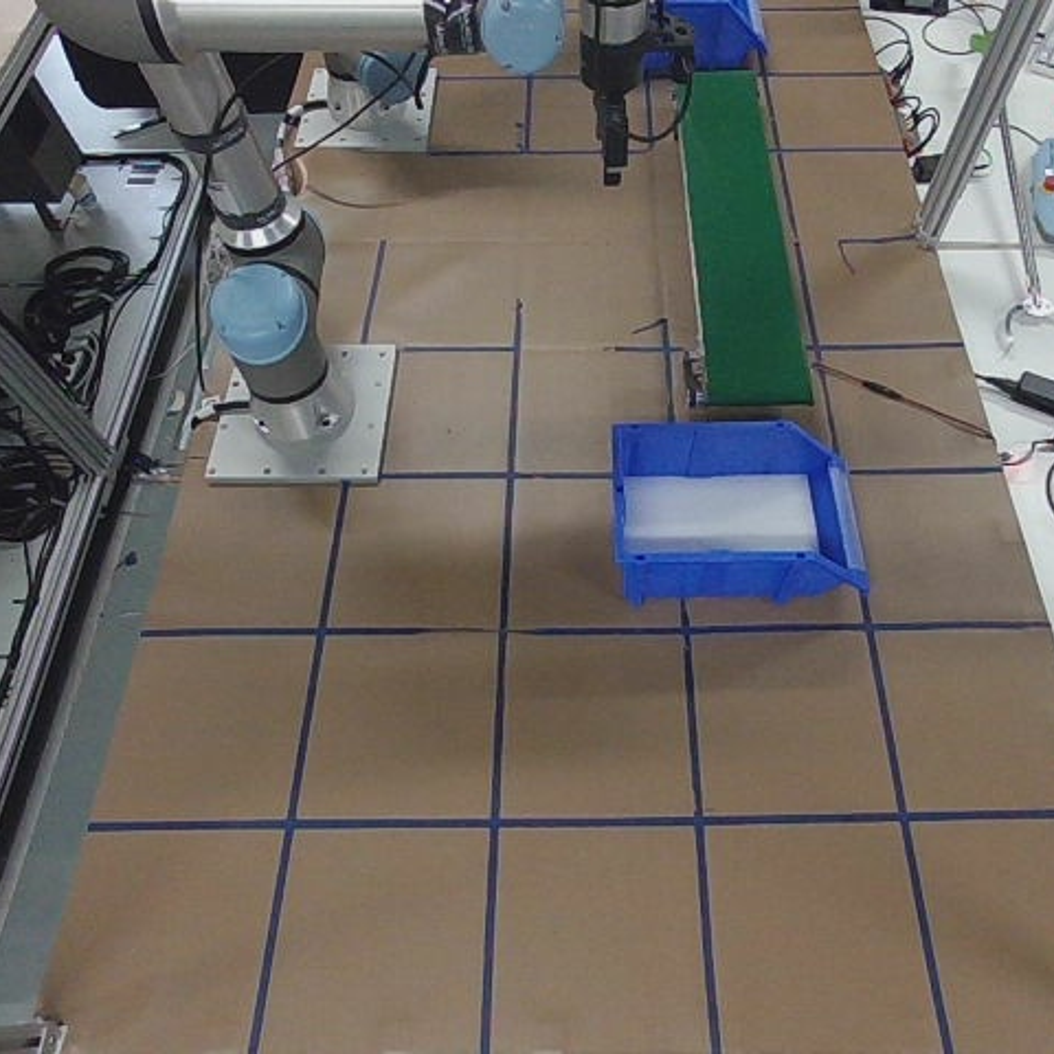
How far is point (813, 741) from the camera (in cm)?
98.9
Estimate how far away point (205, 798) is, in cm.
96.0
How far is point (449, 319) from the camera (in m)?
1.335
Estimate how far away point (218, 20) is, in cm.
70.6
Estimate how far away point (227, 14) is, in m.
0.704
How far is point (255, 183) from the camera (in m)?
1.006
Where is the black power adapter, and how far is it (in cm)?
(1039, 391), 132.4 cm
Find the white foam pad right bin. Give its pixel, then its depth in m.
(659, 512), 1.113 m
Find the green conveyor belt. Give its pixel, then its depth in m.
(752, 343), 1.211 m
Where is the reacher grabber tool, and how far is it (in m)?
(1035, 304), 1.427 m
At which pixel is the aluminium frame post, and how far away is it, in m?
(1006, 62), 1.124 m
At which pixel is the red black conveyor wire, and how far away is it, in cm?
(875, 387), 125.6 cm
